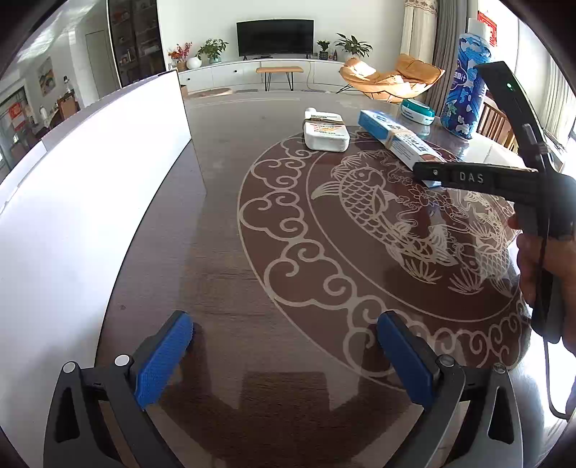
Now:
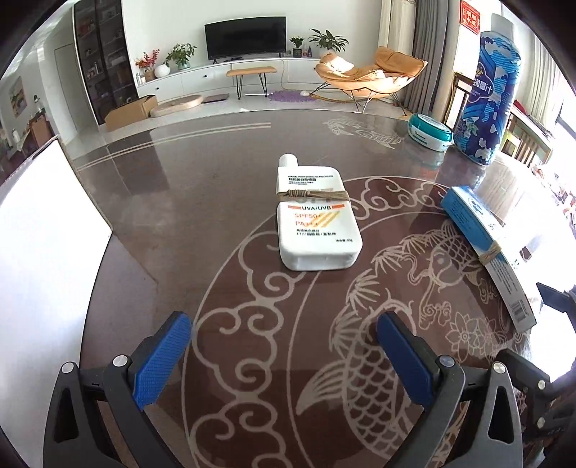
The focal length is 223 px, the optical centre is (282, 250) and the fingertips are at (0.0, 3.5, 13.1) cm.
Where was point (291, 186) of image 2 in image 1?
[312, 117]
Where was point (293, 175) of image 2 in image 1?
[313, 115]
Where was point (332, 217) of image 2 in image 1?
[334, 129]
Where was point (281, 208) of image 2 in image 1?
[306, 124]
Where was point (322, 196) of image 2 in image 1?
[330, 121]
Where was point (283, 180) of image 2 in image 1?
[308, 115]
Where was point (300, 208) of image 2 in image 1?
[317, 125]
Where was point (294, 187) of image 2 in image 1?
[314, 117]
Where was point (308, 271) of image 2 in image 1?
[319, 150]
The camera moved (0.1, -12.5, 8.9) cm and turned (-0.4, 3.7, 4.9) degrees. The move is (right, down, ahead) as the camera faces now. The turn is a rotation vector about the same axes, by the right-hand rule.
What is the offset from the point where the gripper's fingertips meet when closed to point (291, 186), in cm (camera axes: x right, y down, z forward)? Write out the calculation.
Same point in image 1: (312, 117)
Lens distortion: too large to triangulate
Estimated depth ≈ 15.3 cm
Right of the camera = (x - centre x) * depth / focal length = (291 - 282) * 15.3 / 223 = 0.6 cm
Down from the camera = (y - centre y) * depth / focal length = (186 - 250) * 15.3 / 223 = -4.4 cm
Offset = (right, down, depth) - fingertips = (0.6, -4.4, 15.3) - (0.0, 3.5, 13.1) = (0.6, -7.9, 2.2) cm
Is that point where the fingertips would close? no
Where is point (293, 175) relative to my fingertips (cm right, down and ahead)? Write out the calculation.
Same point in image 1: (313, 115)
Lens distortion: too large to triangulate
Estimated depth ≈ 16.1 cm
Right of the camera ≈ 0.8 cm
Down from the camera ≈ -5.6 cm
Offset = (right, down, depth) - fingertips = (0.8, -5.6, 16.1) - (0.0, 3.5, 13.1) = (0.8, -9.1, 3.0) cm
Is that point where the fingertips would close? no
